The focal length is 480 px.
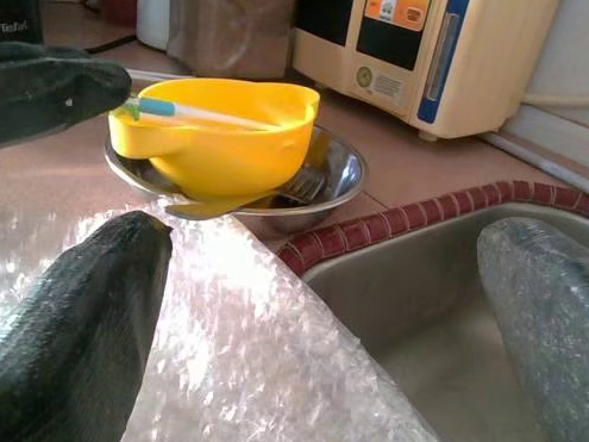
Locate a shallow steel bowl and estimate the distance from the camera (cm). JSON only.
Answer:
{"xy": [332, 181], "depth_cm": 29.8}

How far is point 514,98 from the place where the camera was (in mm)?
453

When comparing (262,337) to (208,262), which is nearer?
(262,337)

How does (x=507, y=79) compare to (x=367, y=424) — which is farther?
(x=507, y=79)

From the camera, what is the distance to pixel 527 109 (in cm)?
49.4

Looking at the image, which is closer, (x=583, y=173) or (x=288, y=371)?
(x=288, y=371)

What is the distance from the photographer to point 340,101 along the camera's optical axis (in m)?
0.513

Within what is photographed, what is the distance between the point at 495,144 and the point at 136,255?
0.461m

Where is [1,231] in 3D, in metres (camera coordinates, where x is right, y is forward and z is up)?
(-0.120, 0.194, -0.004)

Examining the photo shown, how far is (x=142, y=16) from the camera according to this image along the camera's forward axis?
582 millimetres

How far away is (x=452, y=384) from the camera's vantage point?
40.7cm

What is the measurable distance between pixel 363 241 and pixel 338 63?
23.9cm

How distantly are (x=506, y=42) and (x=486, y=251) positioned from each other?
1.185ft

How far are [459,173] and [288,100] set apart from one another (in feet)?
0.556

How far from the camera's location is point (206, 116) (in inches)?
10.41

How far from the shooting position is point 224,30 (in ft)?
1.528

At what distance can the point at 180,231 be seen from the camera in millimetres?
206

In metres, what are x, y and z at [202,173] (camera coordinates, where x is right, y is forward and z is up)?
(-0.049, 0.256, 0.026)
